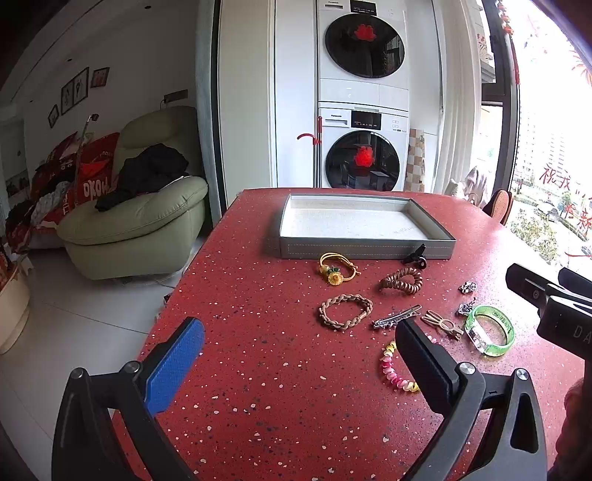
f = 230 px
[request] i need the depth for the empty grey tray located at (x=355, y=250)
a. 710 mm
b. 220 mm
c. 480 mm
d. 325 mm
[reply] d.
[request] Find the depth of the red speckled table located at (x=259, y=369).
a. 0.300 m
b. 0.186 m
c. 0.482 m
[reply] b.
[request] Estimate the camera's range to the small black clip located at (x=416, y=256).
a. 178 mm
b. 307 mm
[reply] b.
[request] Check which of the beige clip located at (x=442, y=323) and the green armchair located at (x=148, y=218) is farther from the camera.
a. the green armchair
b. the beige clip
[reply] a.
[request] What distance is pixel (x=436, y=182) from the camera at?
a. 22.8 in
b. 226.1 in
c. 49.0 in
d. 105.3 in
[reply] c.
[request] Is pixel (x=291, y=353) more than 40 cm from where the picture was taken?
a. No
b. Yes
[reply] a.
